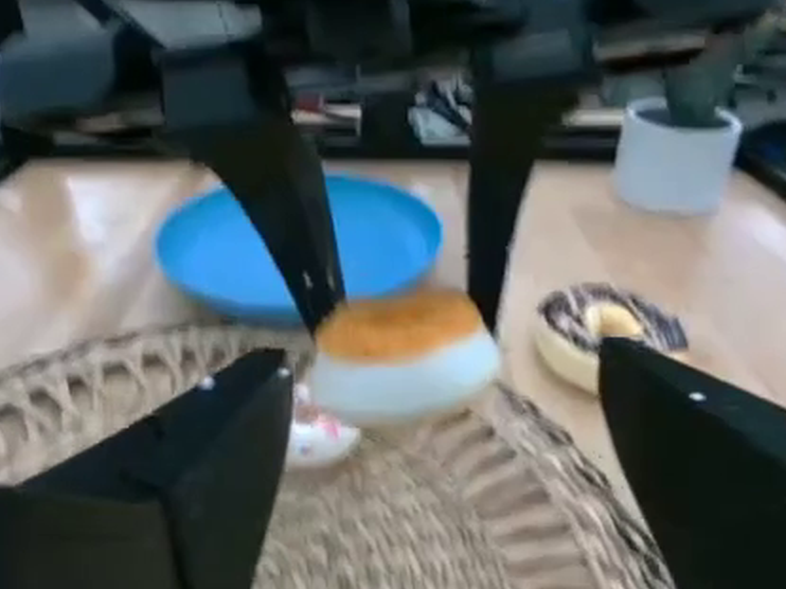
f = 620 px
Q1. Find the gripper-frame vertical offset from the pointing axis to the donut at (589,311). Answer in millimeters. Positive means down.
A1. 92

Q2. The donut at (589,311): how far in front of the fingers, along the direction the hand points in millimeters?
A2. 222

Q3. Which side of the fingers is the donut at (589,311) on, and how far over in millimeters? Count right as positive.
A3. 100

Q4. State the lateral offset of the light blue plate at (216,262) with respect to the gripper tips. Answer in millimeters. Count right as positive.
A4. -133

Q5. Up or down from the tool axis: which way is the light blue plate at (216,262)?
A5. down

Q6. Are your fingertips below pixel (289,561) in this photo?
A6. no

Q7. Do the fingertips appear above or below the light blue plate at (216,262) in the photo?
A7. below

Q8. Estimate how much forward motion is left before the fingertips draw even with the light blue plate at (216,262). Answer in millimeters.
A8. 302

